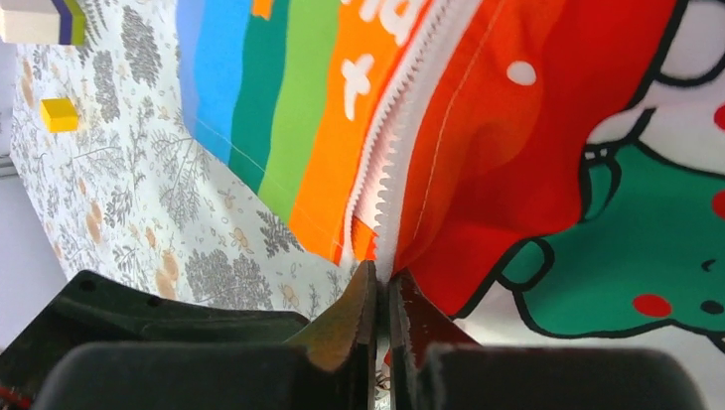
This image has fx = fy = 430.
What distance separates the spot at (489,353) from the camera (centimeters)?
3.3 cm
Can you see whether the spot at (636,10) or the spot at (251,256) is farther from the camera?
the spot at (251,256)
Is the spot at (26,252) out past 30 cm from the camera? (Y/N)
Y
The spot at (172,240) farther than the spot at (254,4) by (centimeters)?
16.6 cm
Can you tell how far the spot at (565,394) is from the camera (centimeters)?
3.0 cm
